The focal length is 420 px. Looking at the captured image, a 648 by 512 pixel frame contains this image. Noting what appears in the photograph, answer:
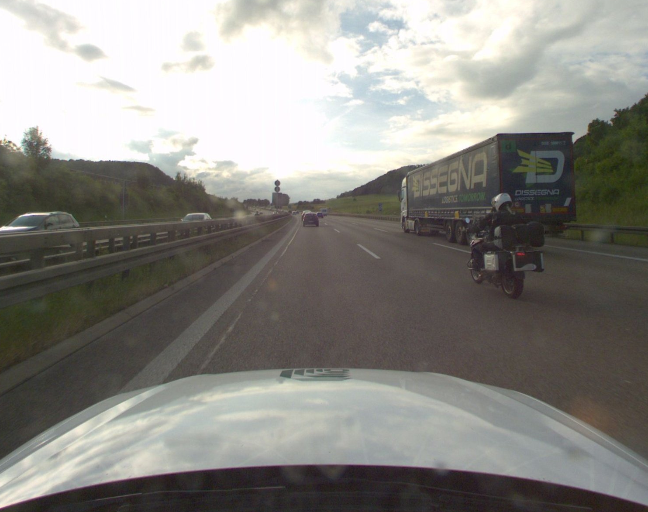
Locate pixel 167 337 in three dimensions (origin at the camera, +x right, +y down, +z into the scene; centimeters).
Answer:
(-194, 98, 530)

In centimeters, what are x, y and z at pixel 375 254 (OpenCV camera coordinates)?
(179, -9, 1506)

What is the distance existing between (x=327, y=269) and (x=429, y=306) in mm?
4859

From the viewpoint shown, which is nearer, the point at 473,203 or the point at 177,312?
the point at 177,312

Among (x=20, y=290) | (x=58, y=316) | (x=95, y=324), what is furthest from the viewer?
(x=95, y=324)

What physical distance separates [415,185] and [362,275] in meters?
16.8

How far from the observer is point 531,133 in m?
13.2

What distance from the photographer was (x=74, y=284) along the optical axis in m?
5.58

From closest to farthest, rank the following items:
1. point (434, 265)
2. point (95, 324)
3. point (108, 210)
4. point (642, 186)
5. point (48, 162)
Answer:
1. point (95, 324)
2. point (434, 265)
3. point (642, 186)
4. point (48, 162)
5. point (108, 210)

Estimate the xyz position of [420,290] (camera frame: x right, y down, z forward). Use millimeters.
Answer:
(1838, 630, 8318)

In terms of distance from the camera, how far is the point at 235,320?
6122 millimetres

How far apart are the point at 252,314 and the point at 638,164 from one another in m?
35.8

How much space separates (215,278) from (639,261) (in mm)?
11509

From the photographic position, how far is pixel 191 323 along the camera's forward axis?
19.6 feet

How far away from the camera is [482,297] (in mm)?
7546

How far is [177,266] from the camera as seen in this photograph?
9624 mm

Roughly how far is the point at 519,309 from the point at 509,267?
635mm

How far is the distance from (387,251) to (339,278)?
6.80 meters

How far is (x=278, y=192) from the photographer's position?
53.8 metres

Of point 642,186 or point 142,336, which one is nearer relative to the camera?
point 142,336

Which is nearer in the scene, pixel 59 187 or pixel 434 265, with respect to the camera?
pixel 434 265

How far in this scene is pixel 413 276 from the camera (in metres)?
9.94

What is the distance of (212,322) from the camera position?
6.00 meters
